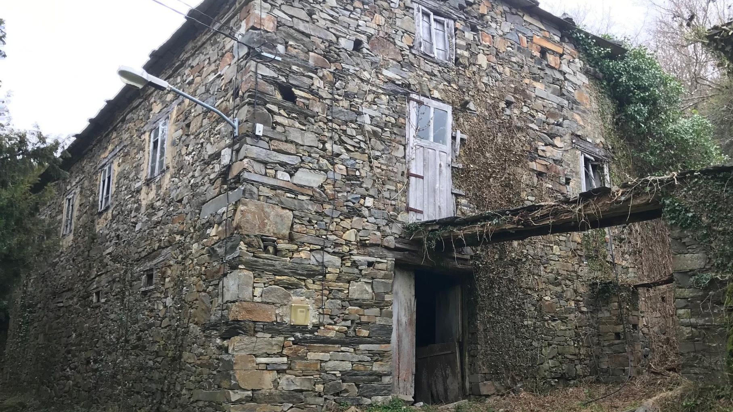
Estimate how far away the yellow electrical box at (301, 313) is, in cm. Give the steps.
Opposite edges: (300, 303), (300, 325)
True size ≈ 27.1 cm
Apparent size = 325 − 303 = 22 px
Focal length ≈ 570 px
Depth = focal length × true size / apparent size = 570 × 27.1 / 22 = 702.1 cm
